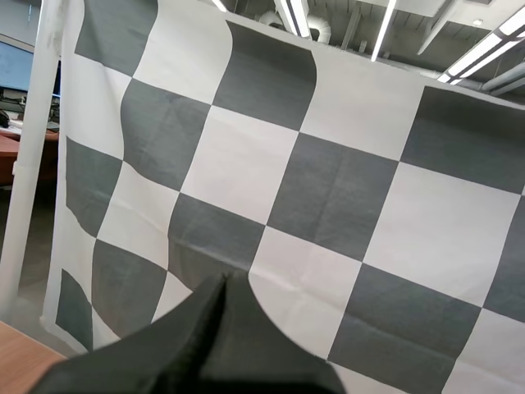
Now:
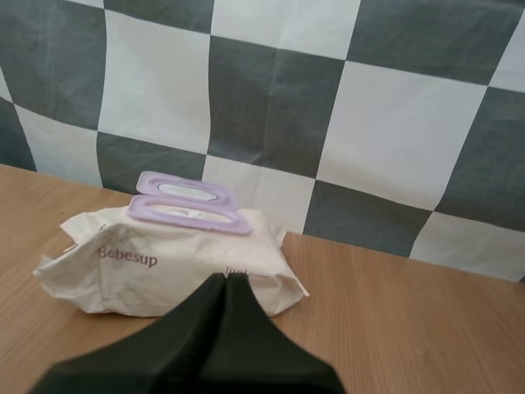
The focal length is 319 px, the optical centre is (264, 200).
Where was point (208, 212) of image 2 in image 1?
out of view
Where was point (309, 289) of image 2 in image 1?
out of view
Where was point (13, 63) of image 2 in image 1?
[97, 288]
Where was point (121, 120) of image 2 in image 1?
hidden
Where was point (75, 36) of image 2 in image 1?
[143, 282]
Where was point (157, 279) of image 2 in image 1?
out of view
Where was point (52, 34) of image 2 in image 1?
[128, 278]
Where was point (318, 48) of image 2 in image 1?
[309, 341]
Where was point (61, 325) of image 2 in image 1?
out of view
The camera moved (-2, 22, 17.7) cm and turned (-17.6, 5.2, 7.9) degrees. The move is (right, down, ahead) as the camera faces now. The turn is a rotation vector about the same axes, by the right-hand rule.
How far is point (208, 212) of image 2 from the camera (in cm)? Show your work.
Same point in image 1: out of view, so can't triangulate
Depth ≈ 32.2 cm
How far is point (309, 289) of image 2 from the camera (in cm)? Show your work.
Same point in image 1: out of view, so can't triangulate
Depth ≈ 35.8 cm
